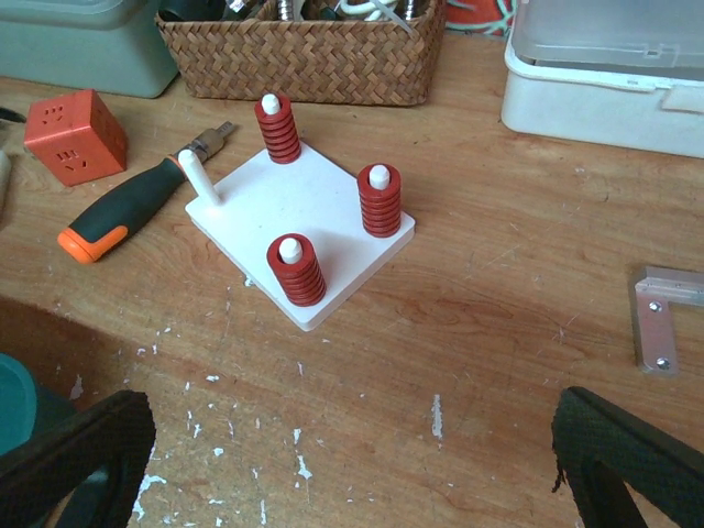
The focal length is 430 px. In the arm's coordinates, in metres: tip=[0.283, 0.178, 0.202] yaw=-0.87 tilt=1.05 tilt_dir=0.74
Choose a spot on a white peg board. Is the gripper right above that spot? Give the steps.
White peg board: at (320, 210)
Spot straight below the gripper: (380, 492)
Offset right in the picture: about -0.041 m
Offset up in the picture: about 0.202 m
Picture right, in the arm's axes = (cos(yaw), sin(yaw)) = (cos(-0.87), sin(-0.87)) = (0.645, -0.764)
Picture up, in the arm's axes = (-sin(yaw), cos(yaw)) = (0.764, 0.645)
Move = offset right * picture right + offset up * picture up = -0.041 * (0.645, -0.764) + 0.202 * (0.764, 0.645) = (0.128, 0.162) m
Target = tip + move = (0.283, 0.178) + (0.128, 0.162) = (0.411, 0.340) m
Distance to move = sqrt(0.128^2 + 0.162^2) = 0.206 m
Lined up (within 0.02 m)? 0.206 >= 0.02, so no
